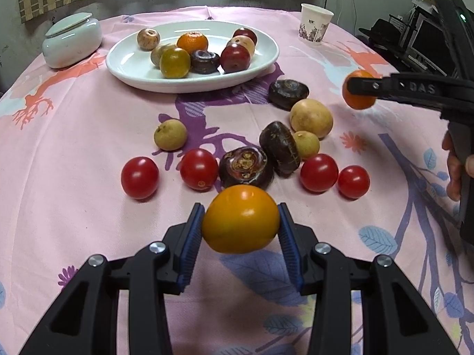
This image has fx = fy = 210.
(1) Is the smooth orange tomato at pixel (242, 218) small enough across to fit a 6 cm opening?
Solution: Yes.
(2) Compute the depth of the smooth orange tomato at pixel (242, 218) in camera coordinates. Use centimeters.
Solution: 9.6 cm.
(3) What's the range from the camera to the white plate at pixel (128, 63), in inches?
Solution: 10.6 in.
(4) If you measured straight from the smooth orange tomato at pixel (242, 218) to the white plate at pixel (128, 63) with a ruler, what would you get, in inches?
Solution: 11.5 in.
